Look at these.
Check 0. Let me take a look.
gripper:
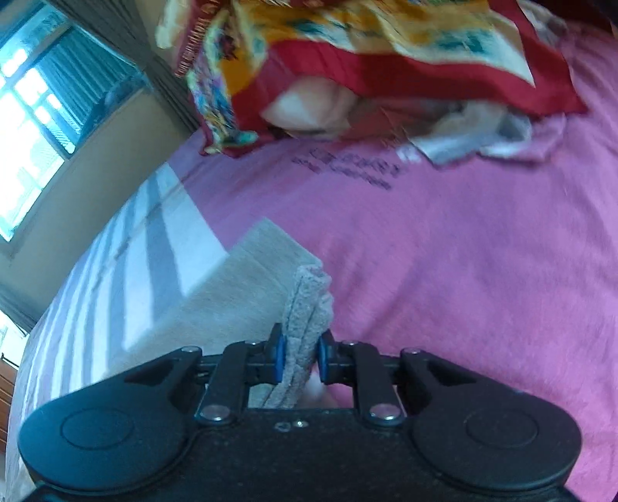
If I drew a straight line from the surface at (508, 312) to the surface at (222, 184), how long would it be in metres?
0.425 m.
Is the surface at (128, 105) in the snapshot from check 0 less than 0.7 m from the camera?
No.
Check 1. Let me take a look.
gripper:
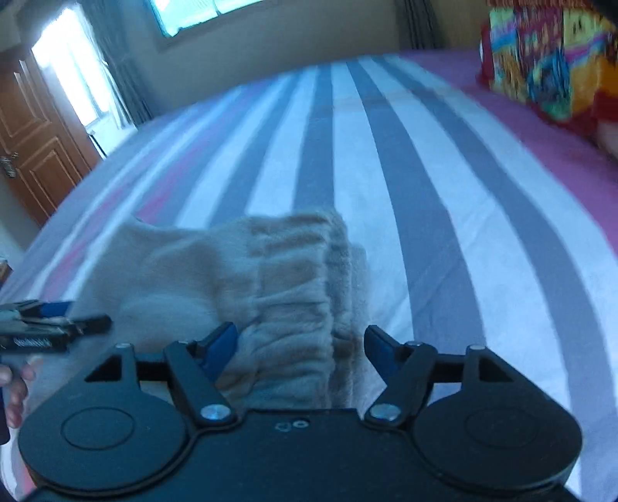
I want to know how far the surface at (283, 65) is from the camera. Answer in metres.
1.492 m.
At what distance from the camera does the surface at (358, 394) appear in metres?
0.133 m.
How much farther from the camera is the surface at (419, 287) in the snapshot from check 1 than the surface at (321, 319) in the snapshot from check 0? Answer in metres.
0.067 m.
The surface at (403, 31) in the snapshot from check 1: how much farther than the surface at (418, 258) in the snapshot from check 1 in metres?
1.048 m.
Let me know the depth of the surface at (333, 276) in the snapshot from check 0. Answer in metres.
0.201 m.
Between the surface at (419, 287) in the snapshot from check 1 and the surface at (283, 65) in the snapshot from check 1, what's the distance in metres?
1.810 m.
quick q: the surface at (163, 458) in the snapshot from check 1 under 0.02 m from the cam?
No.
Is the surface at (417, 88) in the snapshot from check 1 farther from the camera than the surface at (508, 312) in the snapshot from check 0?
Yes.
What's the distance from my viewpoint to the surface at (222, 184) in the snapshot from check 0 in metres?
0.441 m.
